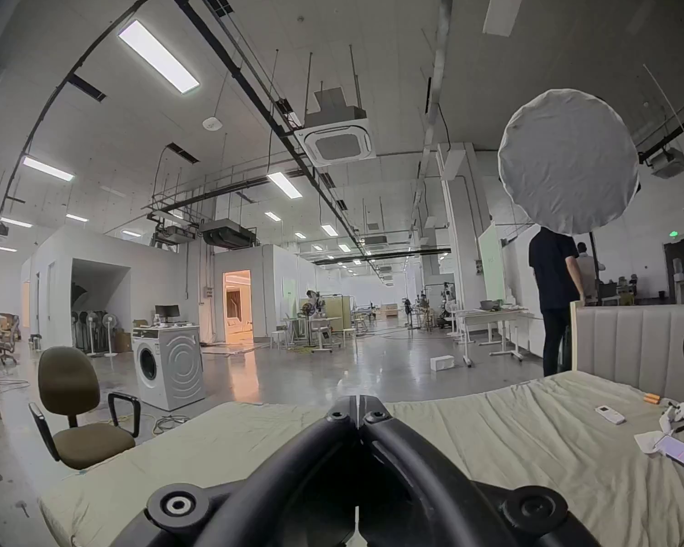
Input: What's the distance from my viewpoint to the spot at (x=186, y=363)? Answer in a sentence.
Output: In this image, the depth of the spot at (x=186, y=363) is roughly 2.33m.
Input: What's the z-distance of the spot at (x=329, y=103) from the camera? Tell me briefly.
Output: The spot at (x=329, y=103) is at a depth of 4.77m.
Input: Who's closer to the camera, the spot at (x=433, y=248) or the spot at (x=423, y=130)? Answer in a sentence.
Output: When the spot at (x=433, y=248) and the spot at (x=423, y=130) are compared by distance to the camera, the closer is the spot at (x=423, y=130).
